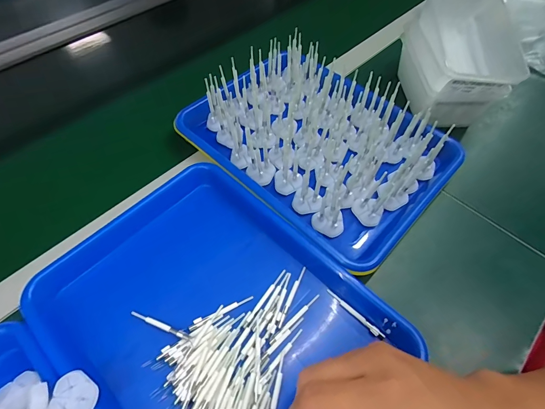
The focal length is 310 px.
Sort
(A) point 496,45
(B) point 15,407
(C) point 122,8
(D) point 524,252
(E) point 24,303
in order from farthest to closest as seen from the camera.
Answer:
(C) point 122,8 > (A) point 496,45 > (D) point 524,252 > (E) point 24,303 > (B) point 15,407

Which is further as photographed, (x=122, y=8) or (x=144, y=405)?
(x=122, y=8)

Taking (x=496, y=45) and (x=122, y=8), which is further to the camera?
(x=122, y=8)

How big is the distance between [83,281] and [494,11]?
0.606 metres

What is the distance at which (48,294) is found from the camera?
31.5 centimetres

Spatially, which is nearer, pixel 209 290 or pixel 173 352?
pixel 173 352

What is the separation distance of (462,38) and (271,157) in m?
0.326

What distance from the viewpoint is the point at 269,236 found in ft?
1.197

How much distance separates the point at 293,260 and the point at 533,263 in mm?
289

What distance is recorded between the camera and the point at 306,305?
0.327 metres

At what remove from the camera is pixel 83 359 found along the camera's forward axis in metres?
0.290

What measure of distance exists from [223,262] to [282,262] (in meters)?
0.072

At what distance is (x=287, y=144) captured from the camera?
0.418m

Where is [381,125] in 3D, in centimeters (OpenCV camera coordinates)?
(14.9, -10.7, 42.8)

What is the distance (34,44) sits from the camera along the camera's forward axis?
66.0cm

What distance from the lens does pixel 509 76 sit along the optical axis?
1.308 feet

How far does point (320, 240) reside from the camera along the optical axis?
340 millimetres

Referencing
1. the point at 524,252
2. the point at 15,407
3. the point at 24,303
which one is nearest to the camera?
the point at 15,407

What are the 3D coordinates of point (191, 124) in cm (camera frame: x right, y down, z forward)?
(-11.6, -11.5, 45.0)

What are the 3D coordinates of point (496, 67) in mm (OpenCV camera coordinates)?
(296, -181, 415)

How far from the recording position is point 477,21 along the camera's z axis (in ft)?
1.419

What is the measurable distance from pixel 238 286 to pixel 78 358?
0.163 m
